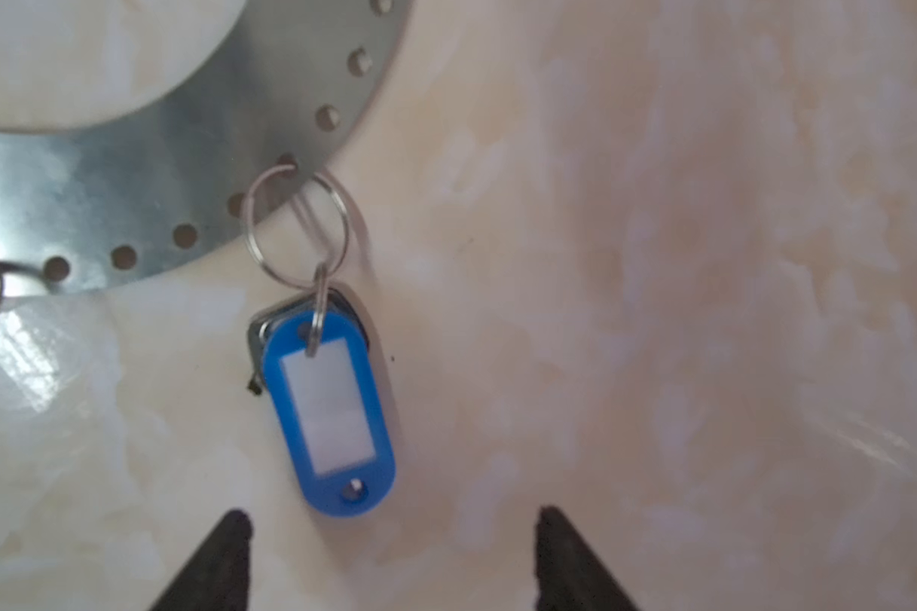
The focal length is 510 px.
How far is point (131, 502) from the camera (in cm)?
11.1
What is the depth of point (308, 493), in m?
0.115
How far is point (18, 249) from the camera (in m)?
0.094
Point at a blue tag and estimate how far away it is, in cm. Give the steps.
Location: (321, 389)
Endpoints: (298, 314), (366, 511)
Apparent size = sqrt((366 - 298)**2 + (511 - 314)**2) = 208 px
True size ~ 4.8 cm
Distance from the camera = focal length * true size / apparent size = 510 * 4.8 / 208 = 11.8 cm
